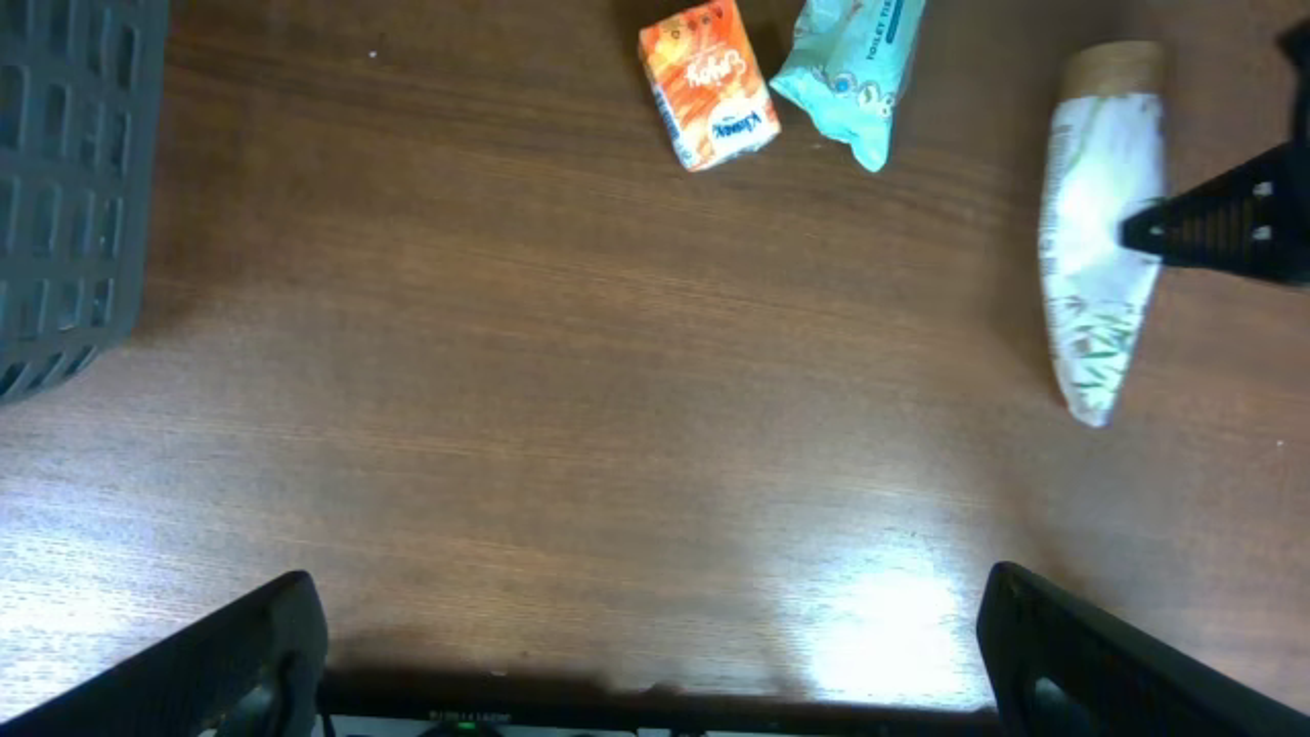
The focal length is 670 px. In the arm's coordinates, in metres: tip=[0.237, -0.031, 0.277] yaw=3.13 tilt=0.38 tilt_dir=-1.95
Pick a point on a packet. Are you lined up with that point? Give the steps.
Packet: pixel (844, 74)
Going straight down, the gripper lands at: (580, 377)
Offset right in the image ≈ 0.131 m
Offset up in the image ≈ 0.161 m
Image right, in the arm's axes = (cos(yaw), sin(yaw)) = (cos(3.13), sin(3.13)) = (-1.000, 0.012)
Image up, in the arm's axes = (-sin(yaw), cos(yaw)) = (-0.012, -1.000)
Move = offset right × image right + offset up × image up = 0.131 × (-1.000, 0.012) + 0.161 × (-0.012, -1.000) = (-0.133, -0.159) m
New position = tip + move = (0.237, -0.031) + (-0.133, -0.159) = (0.104, -0.190) m
Length of the move = √((-0.133)² + (-0.159)²) = 0.207 m
Lined up (within 0.02 m)? 0.207 ≥ 0.02, so no
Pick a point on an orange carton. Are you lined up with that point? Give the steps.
Orange carton: pixel (699, 58)
Going straight down, the gripper lands at: (580, 377)
Offset right in the image ≈ 0.059 m
Offset up in the image ≈ 0.169 m
Image right, in the arm's axes = (cos(yaw), sin(yaw)) = (cos(3.13), sin(3.13)) = (-1.000, 0.012)
Image up, in the arm's axes = (-sin(yaw), cos(yaw)) = (-0.012, -1.000)
Move = offset right × image right + offset up × image up = 0.059 × (-1.000, 0.012) + 0.169 × (-0.012, -1.000) = (-0.061, -0.168) m
New position = tip + move = (0.237, -0.031) + (-0.061, -0.168) = (0.176, -0.199) m
Length of the move = √((-0.061)² + (-0.168)²) = 0.179 m
Lined up (within 0.02 m)? 0.179 ≥ 0.02, so no
